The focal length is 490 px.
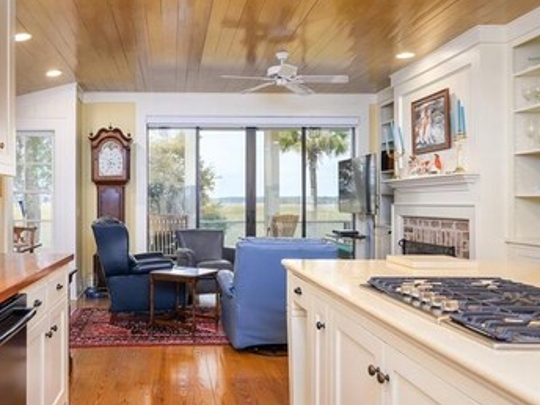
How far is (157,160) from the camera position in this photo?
20.1 ft

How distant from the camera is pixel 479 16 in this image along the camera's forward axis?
13.0 ft

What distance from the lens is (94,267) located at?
18.4ft

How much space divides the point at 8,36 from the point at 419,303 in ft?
7.47

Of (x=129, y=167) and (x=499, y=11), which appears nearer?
(x=499, y=11)

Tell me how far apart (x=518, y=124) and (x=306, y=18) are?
1863 mm

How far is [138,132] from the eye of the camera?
19.5 feet

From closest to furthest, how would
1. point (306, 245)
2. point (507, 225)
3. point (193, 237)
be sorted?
point (306, 245) → point (507, 225) → point (193, 237)

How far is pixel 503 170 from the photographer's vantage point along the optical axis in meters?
4.27

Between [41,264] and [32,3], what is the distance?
1888 millimetres

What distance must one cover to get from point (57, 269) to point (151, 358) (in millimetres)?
1527

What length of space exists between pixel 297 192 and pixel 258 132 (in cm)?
93

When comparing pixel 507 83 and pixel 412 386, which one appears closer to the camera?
pixel 412 386

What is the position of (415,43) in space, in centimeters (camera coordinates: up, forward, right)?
(137, 453, 120)

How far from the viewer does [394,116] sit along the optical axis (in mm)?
5713

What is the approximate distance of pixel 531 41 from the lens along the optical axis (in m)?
4.09

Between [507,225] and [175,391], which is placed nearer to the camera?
[175,391]

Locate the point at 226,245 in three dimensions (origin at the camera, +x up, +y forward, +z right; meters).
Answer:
(-0.57, 6.43, -0.59)

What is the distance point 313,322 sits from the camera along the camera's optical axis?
2006mm

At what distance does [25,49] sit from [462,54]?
3.64 m

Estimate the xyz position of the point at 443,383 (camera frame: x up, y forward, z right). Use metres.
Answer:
(-0.38, 1.13, 0.35)

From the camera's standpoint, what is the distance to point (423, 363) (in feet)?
3.97

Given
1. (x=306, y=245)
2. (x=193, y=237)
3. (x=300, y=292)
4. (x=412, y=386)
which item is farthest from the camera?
(x=193, y=237)
